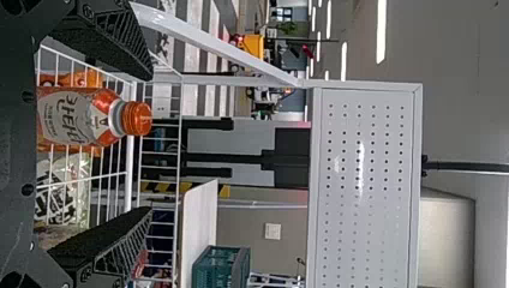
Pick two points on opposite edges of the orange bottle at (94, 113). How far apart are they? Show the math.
Actual size ≈ 6.0 cm
Edges: (94, 89), (94, 145)
Apparent size = 145 - 89 = 56 px
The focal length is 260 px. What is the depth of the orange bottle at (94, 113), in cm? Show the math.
Depth = focal length * actual size / apparent size = 260 * 6.0 / 56 = 27.9 cm
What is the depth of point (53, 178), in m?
0.458
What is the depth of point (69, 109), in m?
0.264
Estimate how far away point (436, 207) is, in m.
1.958
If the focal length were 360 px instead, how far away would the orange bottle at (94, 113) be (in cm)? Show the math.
Depth = focal length * actual size / apparent size = 360 * 6.0 / 56 = 38.6 cm
